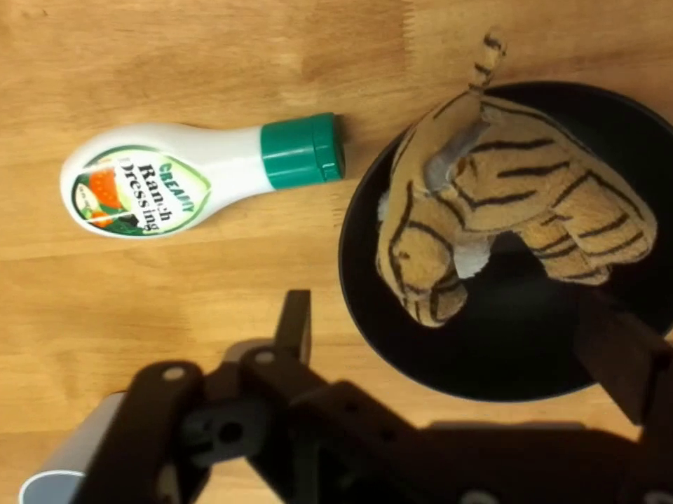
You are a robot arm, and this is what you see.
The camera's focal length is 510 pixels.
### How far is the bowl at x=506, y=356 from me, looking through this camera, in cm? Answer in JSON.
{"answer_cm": 28.5}

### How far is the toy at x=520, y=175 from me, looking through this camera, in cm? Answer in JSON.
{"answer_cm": 17.6}

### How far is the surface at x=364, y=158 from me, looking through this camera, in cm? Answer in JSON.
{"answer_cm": 29.1}

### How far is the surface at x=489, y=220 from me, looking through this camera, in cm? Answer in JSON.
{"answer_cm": 18.1}

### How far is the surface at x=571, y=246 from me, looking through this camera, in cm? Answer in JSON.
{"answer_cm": 19.2}

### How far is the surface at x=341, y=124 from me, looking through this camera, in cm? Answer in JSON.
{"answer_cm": 28.3}

